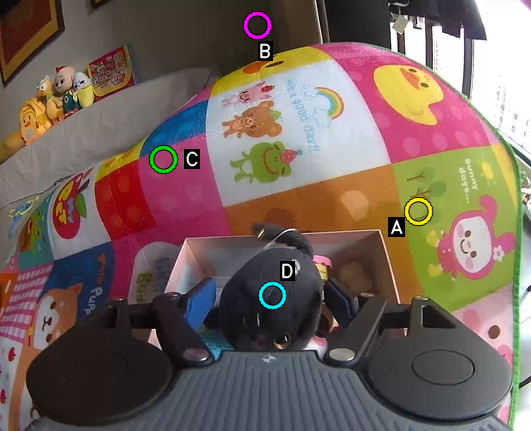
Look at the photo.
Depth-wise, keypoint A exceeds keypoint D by 12.9 cm.
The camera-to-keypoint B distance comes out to 73.0 cm.
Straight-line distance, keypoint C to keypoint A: 31.0 cm.
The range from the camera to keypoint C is 27.9 cm.
